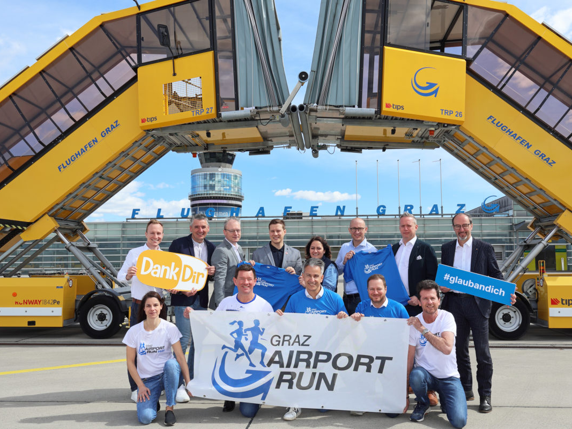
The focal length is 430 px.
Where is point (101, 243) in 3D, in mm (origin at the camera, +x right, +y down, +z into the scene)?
(-17684, 2806, 41821)

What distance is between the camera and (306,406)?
445cm

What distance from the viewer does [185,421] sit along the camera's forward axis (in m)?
4.33

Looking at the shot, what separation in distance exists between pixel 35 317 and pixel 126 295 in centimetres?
186

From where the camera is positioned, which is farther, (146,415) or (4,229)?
(4,229)

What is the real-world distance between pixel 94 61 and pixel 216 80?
120 inches

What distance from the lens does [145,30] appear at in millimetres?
8878

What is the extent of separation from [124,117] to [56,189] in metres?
2.09

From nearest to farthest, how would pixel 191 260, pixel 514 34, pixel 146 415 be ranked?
1. pixel 146 415
2. pixel 191 260
3. pixel 514 34

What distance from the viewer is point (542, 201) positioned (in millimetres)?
8936

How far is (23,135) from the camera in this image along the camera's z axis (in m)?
9.34

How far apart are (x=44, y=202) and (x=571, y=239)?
1115 centimetres

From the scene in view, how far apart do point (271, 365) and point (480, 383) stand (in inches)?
89.7

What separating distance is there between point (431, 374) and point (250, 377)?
1.89 meters

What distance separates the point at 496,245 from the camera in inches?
1521

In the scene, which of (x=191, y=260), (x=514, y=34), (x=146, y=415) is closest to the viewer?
(x=146, y=415)

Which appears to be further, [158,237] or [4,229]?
[4,229]

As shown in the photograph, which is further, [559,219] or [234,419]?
[559,219]

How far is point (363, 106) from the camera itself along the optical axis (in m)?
7.95

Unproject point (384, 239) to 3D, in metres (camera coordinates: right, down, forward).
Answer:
(8.98, 2.32, 39.11)

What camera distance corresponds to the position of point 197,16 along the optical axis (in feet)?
27.7

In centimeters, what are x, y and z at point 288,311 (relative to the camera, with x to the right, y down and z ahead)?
(3, 111, 492)

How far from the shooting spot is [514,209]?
135 ft
